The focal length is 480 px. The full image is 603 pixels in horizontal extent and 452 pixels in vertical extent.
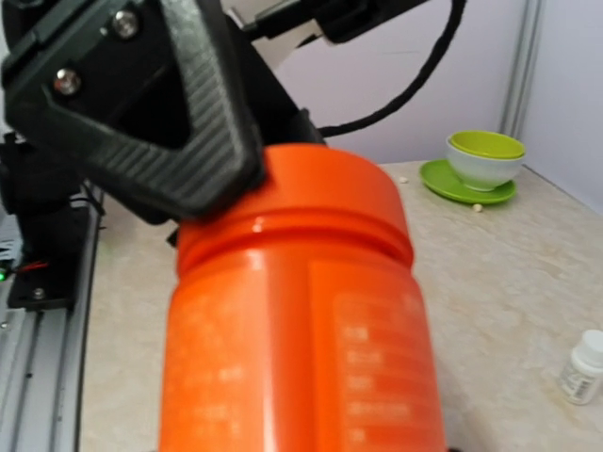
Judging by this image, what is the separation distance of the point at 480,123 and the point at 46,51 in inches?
34.78

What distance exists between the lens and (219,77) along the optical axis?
9.0cm

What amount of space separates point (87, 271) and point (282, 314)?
18.96 inches

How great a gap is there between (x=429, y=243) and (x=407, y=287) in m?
0.51

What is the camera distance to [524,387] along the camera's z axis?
1.231 ft

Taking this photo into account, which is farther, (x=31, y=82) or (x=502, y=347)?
(x=502, y=347)

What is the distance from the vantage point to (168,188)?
0.278 ft

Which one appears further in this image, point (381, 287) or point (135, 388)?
point (135, 388)

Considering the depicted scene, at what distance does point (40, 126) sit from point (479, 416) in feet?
1.19

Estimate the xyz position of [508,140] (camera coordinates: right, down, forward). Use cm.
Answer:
(32.8, -13.3, 70.4)

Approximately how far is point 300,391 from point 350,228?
0.03 metres

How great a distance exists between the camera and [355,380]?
6.5 cm

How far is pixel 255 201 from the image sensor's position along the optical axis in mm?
80

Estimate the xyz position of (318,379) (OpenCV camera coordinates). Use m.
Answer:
(0.003, 0.021, 0.065)

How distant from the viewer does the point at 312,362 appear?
66mm

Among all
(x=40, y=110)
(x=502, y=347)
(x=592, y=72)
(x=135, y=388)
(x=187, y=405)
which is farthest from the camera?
(x=592, y=72)

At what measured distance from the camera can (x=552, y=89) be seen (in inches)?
30.43

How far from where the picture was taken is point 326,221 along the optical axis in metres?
0.08

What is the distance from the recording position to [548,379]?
38.2 cm

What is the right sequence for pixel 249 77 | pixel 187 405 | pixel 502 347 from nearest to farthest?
pixel 187 405 < pixel 249 77 < pixel 502 347

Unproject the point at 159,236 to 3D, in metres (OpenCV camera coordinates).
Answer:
(-0.164, 0.013, 0.564)

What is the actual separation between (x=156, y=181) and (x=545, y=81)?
882 millimetres
